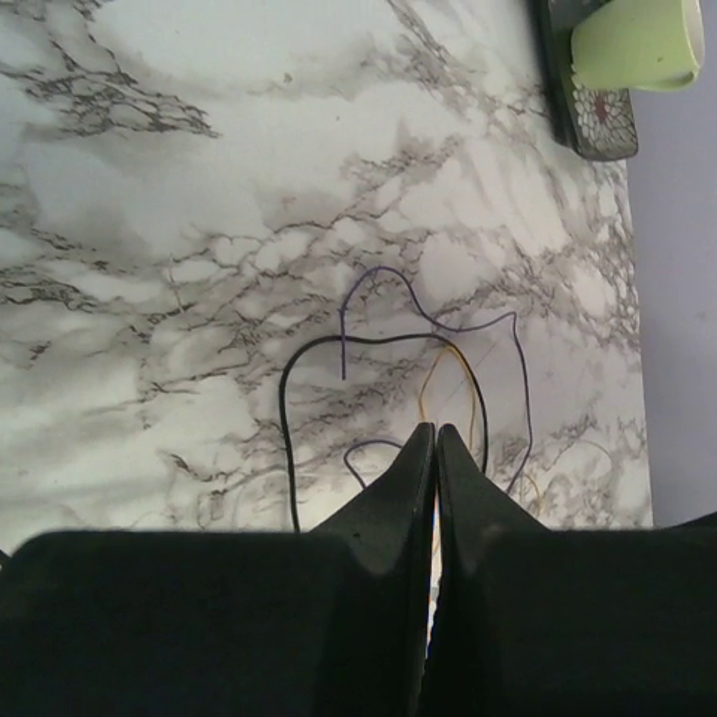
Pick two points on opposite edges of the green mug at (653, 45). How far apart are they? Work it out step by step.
Real size ≈ 12.1 cm
Edge pixels: (572, 45), (704, 45)
Apparent size = 704 - 572 = 132 px
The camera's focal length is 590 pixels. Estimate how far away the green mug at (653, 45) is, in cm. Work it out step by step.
Depth = focal length · real size / apparent size = 590 · 12.1 / 132 = 54.1 cm
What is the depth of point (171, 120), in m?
0.229
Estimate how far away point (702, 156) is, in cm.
72.6
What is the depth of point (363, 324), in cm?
31.1
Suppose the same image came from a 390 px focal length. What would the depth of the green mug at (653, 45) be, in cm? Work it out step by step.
Depth = focal length · real size / apparent size = 390 · 12.1 / 132 = 35.8 cm
